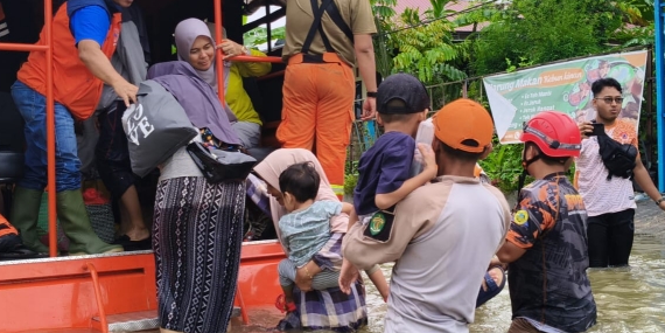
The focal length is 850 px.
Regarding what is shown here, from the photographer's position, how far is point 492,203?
3460 mm

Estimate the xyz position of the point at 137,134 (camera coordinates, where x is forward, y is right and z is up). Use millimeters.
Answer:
(4552, -1044, 169)

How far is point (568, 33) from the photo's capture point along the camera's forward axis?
16.4 metres

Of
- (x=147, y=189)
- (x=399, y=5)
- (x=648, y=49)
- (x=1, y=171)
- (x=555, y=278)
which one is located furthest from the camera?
(x=399, y=5)

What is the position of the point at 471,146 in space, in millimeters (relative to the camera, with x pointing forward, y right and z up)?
(3383, 558, 79)

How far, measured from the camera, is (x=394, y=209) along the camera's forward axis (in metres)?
3.37

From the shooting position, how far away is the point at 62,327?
487 centimetres

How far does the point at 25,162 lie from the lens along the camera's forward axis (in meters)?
5.23

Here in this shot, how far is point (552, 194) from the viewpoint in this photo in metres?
4.30

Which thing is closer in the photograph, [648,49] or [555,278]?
[555,278]

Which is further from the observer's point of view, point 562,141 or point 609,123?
point 609,123

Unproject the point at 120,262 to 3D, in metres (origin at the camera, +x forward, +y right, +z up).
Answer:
(5.08, -1.26, -0.57)

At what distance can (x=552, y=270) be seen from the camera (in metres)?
4.30

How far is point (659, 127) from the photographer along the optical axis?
460 inches

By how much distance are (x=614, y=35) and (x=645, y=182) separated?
12037 mm

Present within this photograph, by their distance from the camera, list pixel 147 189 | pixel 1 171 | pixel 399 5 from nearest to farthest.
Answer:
pixel 1 171, pixel 147 189, pixel 399 5

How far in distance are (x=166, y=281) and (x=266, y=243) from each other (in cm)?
102

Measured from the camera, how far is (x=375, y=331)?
4952mm

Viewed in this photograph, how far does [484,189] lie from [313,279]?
157 centimetres

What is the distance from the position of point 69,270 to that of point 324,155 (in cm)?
194

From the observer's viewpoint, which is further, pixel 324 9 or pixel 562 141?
pixel 324 9

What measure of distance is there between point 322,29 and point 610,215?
2.77 m

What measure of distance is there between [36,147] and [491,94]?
367 inches
